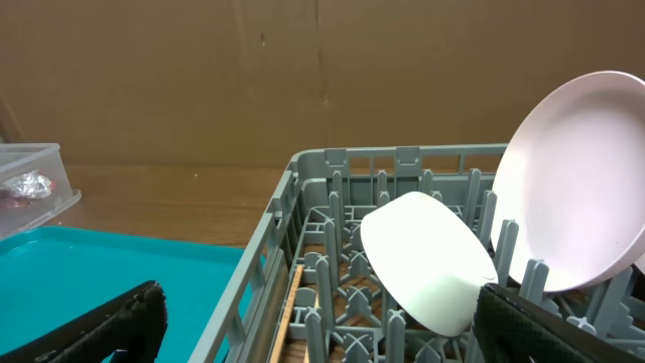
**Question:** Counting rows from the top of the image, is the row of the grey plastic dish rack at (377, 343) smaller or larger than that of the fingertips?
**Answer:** Larger

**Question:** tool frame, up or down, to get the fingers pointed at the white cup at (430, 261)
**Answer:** down

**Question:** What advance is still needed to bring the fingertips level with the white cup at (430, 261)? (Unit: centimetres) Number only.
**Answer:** 10.7

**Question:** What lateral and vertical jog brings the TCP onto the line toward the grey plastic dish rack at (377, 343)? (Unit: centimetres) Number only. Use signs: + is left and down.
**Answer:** (-4.7, 16.2)

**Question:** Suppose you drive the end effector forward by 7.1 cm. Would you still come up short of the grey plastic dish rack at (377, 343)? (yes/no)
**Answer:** Yes

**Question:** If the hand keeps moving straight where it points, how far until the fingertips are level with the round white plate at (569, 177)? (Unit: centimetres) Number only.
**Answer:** 18.5

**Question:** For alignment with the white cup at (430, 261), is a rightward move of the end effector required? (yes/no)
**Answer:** Yes

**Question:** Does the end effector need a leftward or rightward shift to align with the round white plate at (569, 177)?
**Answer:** right

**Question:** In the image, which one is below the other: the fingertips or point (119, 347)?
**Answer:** Point (119, 347)

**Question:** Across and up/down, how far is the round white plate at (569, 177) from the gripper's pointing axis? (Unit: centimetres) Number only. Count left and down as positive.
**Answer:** (-21.5, 4.3)

